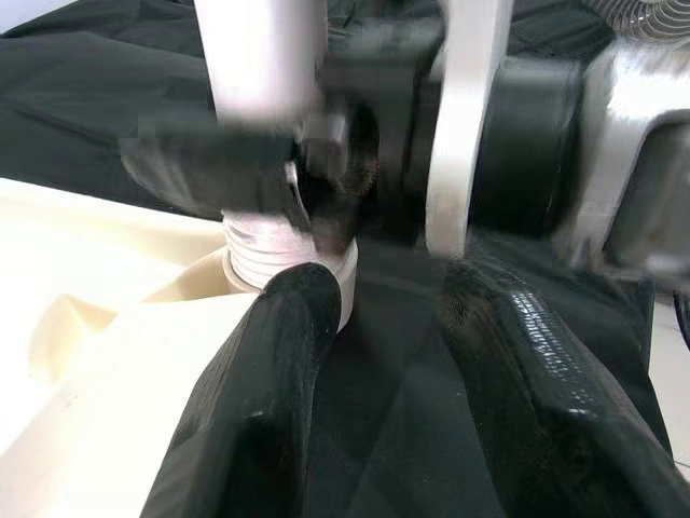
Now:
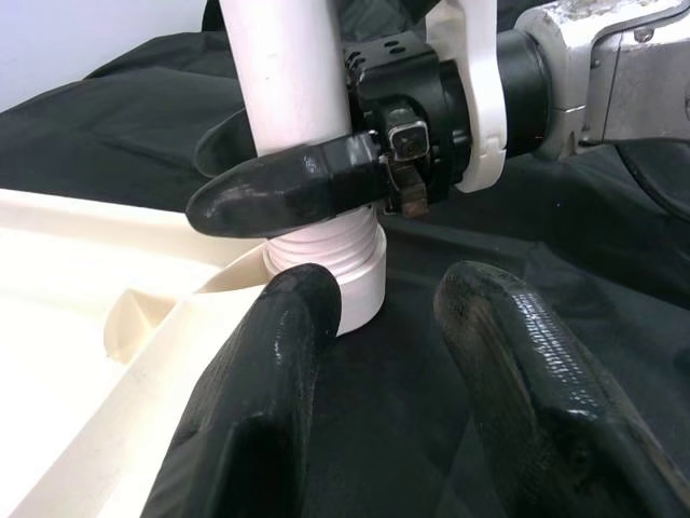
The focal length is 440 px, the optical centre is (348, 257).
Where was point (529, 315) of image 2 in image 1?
on the gripper
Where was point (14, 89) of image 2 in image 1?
out of view
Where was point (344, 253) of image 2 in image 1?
hidden
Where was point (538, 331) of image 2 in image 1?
on the gripper
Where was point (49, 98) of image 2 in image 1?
out of view
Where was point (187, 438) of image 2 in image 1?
on the gripper
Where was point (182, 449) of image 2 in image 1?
on the gripper
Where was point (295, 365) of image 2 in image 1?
on the gripper
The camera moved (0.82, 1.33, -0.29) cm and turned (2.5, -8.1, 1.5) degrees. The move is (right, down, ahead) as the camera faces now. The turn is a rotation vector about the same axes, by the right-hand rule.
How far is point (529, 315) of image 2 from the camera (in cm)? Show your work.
In image 1: it moves with the camera, so can't triangulate
Depth by eye: about 6.9 cm
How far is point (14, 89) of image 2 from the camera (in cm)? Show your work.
In image 1: out of view, so can't triangulate
Depth by eye: about 51.9 cm
